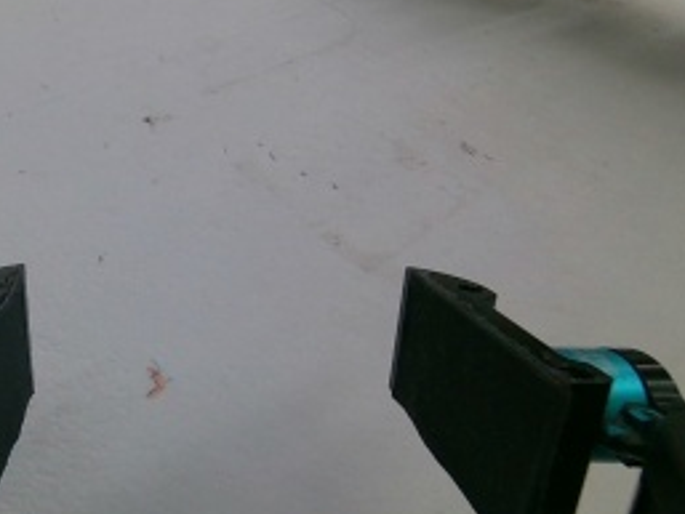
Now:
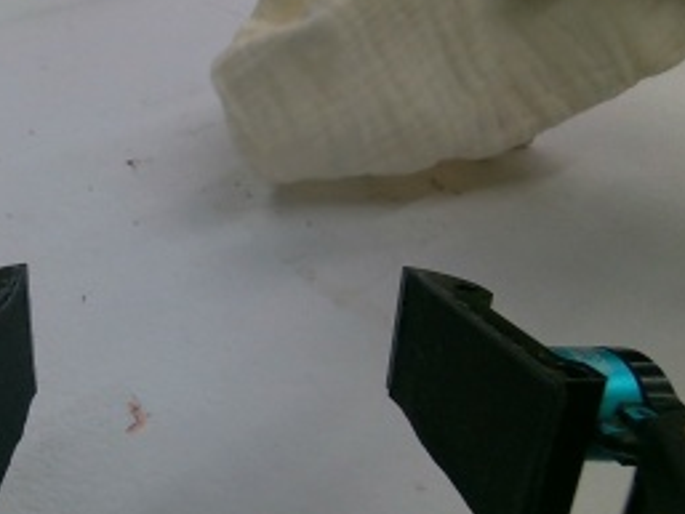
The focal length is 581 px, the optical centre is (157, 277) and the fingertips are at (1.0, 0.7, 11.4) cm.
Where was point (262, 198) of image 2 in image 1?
[286, 160]
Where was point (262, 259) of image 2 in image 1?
[286, 222]
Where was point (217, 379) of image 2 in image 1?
[239, 344]
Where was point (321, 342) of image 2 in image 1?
[347, 308]
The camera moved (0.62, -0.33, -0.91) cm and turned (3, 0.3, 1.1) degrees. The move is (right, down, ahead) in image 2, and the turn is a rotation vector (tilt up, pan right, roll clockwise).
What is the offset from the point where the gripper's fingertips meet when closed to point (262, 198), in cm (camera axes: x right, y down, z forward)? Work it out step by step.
In image 1: (286, 160)
Lens distortion: small
With the camera's turn undone = (286, 160) rotated by (-3, -0.3, -1.1) degrees = (280, 189)
Disparity in x = 280 - 262 = 18 px
Pixels from centre = 280 - 157 = 123 px
Depth = (focal length * move right - pixels from centre * move ahead) / disparity = (581 * 0.62 - 123 * (-0.91)) / 18 = (360.22 - (-111.93)) / 18 = 472.15 / 18 = 26.2 cm
Right of the camera = (x - centre x) * depth / focal length = (262 - 157) * 26.2 / 581 = 4.7 cm
Down from the camera = (y - centre y) * depth / focal length = (198 - 277) * 26.2 / 581 = -3.6 cm
From the fingertips = (right, down, depth) - fingertips = (4.7, -3.6, 26.2) - (1.0, 0.7, 11.4) = (3.7, -4.3, 14.8) cm
Between the fingers? no
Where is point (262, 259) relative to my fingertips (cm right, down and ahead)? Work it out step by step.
In image 1: (286, 222)
Lens distortion: small
With the camera's turn undone = (286, 222) rotated by (-3, -0.3, -1.1) degrees = (282, 250)
Disparity in x = 282 - 262 = 20 px
Pixels from centre = 282 - 157 = 125 px
Depth = (focal length * move right - pixels from centre * move ahead) / disparity = (581 * 0.62 - 125 * (-0.91)) / 20 = (360.22 - (-113.75)) / 20 = 473.97 / 20 = 23.7 cm
Right of the camera = (x - centre x) * depth / focal length = (262 - 157) * 23.7 / 581 = 4.3 cm
Down from the camera = (y - centre y) * depth / focal length = (259 - 277) * 23.7 / 581 = -0.7 cm
From the fingertips = (right, down, depth) - fingertips = (4.3, -0.7, 23.7) - (1.0, 0.7, 11.4) = (3.3, -1.4, 12.3) cm
Between the fingers? no
